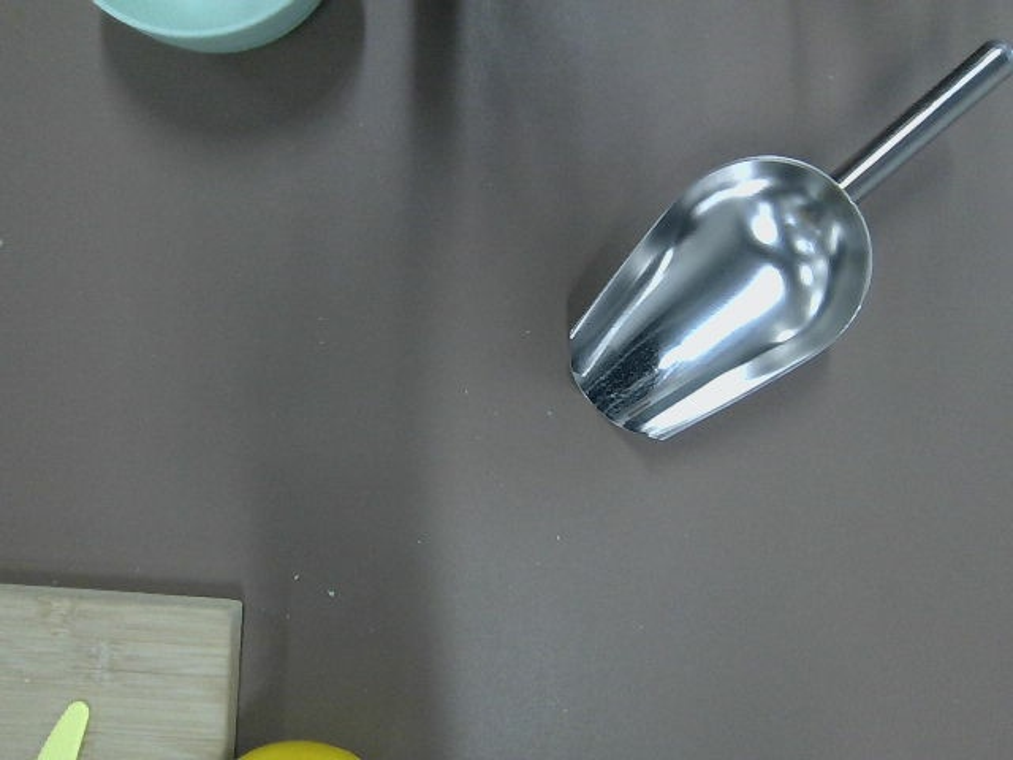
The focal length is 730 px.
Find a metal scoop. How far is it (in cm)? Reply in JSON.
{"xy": [747, 277], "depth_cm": 34.9}
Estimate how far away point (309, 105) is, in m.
0.38
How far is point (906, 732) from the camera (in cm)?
37.0
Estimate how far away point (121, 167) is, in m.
0.38
